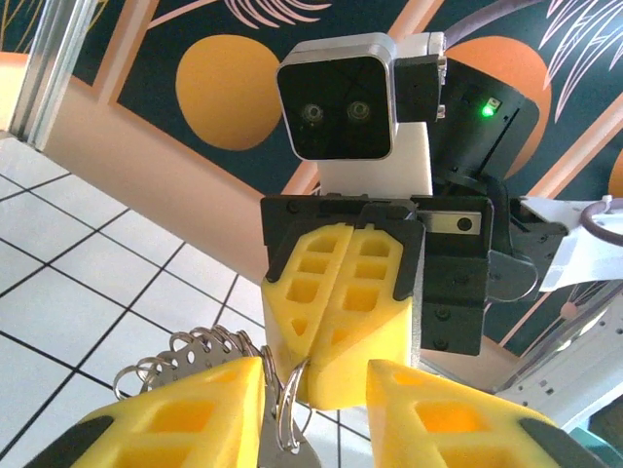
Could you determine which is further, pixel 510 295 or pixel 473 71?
pixel 510 295

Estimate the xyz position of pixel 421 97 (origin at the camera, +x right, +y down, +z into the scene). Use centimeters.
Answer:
(4.1, -5.1, 14.2)

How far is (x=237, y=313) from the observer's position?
0.56 m

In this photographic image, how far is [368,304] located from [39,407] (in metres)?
0.33

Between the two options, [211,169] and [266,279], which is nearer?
[266,279]

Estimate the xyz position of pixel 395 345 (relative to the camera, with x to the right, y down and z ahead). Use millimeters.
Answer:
(25, 32, 113)

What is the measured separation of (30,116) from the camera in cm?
61.6

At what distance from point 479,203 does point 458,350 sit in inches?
2.54

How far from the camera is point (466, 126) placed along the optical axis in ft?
0.69

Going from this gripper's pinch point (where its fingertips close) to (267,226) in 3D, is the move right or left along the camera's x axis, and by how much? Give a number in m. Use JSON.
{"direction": "left", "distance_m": 0.021}

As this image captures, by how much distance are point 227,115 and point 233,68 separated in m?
0.07

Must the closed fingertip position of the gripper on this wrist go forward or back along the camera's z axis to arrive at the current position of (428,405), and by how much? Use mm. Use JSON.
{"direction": "back", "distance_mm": 23}

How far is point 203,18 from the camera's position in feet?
1.89

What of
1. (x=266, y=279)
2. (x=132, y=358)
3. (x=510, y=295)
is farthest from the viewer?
(x=132, y=358)

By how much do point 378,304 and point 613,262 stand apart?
0.27 metres

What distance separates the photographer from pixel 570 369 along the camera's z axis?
403mm

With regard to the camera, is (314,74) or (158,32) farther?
(158,32)

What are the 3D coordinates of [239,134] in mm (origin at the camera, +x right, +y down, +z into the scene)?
(-116, -170, 641)

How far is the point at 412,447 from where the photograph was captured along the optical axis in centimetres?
5.8

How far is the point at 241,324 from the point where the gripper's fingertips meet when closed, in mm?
472

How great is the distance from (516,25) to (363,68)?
0.57 meters

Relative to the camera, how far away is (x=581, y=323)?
65.7 cm

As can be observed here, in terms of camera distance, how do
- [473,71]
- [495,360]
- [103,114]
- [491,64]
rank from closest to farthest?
[473,71] < [491,64] < [103,114] < [495,360]

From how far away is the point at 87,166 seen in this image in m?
0.67

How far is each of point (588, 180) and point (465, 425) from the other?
0.74m

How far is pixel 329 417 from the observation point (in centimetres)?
49.6

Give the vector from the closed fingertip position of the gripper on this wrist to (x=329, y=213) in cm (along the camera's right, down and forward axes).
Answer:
(0.7, -4.4, 7.6)
